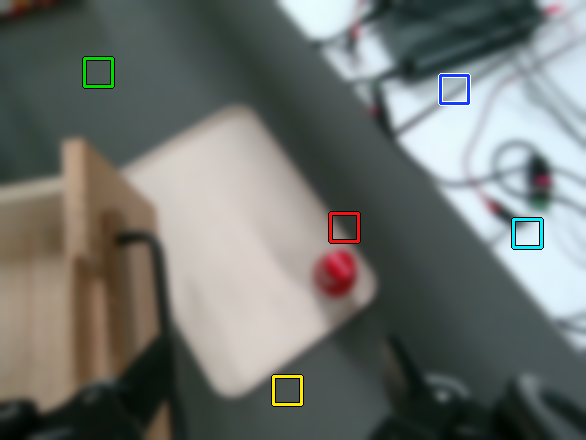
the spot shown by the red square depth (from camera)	54.2 centimetres
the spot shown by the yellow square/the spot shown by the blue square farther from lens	the spot shown by the blue square
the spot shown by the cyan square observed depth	54.0 centimetres
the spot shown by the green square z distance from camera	62.0 centimetres
